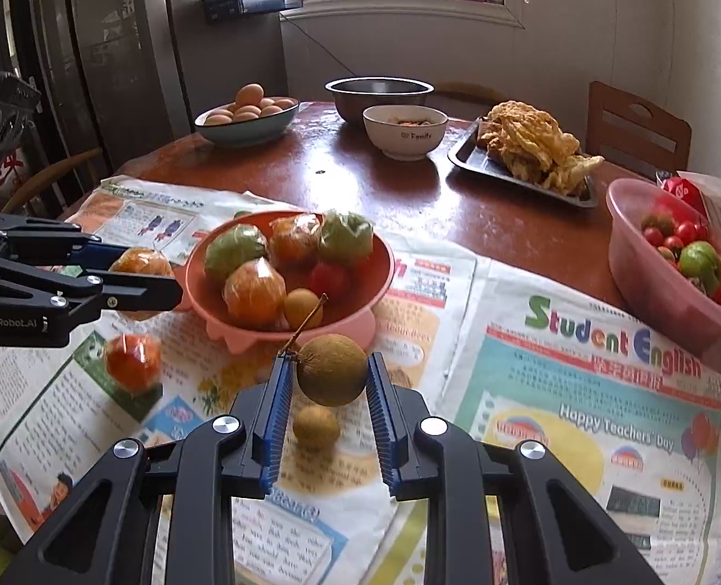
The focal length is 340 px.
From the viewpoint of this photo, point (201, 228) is 0.30 metres away.
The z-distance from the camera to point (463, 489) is 0.06 metres.
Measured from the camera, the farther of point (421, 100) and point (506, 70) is point (506, 70).
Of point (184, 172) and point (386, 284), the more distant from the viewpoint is point (184, 172).
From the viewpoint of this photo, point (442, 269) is 0.26 metres away.
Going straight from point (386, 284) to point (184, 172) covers 0.39 metres.
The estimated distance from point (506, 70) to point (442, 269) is 1.09 metres.
